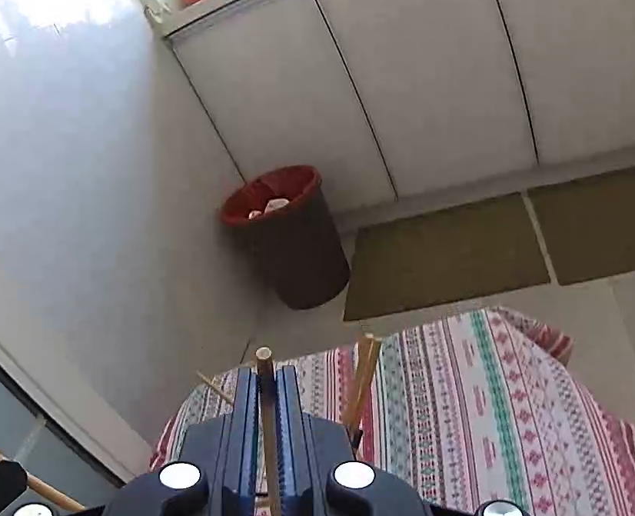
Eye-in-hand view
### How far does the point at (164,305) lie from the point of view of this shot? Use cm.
~93.9 cm

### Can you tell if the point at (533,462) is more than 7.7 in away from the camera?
yes

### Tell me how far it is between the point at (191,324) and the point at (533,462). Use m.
~0.770 m

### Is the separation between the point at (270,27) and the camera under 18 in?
no

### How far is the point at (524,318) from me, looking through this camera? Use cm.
~62.7 cm

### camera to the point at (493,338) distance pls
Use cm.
~57.9 cm

